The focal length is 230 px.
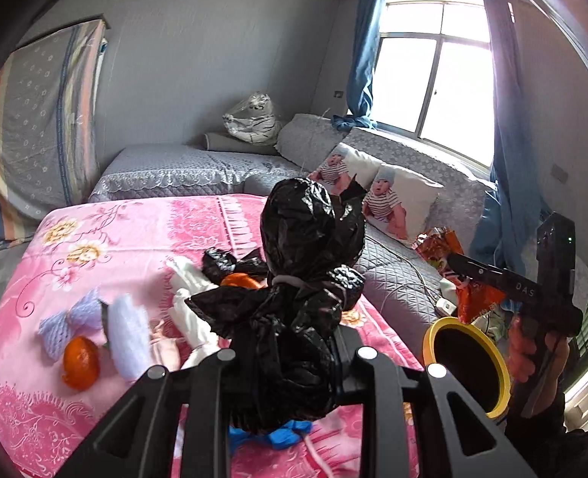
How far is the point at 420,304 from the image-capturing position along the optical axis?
61.7 cm

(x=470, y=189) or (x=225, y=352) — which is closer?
(x=225, y=352)

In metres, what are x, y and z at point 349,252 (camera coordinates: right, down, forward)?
(0.027, 0.006, 0.111)

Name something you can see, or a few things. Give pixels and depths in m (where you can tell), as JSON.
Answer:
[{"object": "pink bed", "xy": [136, 230], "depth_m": 0.407}, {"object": "yellow-rimmed bin", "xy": [465, 367], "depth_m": 0.392}, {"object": "blue glove", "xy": [283, 437], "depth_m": 0.153}, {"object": "orange fruit", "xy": [81, 361]}, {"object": "knotted black plastic bag", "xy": [306, 276], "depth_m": 0.109}]

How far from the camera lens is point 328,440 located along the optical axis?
0.171 m

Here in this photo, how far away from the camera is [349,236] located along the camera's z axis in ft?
0.365

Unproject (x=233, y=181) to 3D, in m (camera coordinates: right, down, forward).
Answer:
(-0.374, -0.356, 1.385)

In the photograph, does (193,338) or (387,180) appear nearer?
(193,338)

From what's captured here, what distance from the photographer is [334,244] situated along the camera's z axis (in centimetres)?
11.0

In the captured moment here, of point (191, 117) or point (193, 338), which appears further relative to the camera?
point (191, 117)

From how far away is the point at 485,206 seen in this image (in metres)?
0.803

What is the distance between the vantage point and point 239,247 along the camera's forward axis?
1.455 feet

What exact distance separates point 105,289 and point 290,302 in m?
0.336

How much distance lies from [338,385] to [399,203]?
44.84 inches

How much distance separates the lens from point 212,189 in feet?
4.355

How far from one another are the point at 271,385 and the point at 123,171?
1.443m

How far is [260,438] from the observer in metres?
0.157

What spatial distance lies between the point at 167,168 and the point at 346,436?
1435mm
